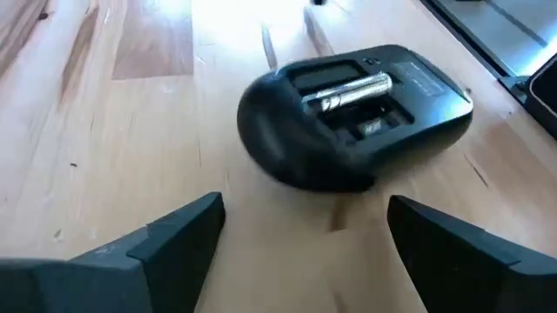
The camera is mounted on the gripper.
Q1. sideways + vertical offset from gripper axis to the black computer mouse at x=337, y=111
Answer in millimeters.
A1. 10 mm right, 37 mm up.

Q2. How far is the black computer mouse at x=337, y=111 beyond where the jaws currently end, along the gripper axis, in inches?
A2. Approximately 0.2 in.

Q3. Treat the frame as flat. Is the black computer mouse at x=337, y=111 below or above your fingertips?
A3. Above.

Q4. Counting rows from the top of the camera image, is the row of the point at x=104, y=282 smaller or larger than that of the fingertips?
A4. Larger.

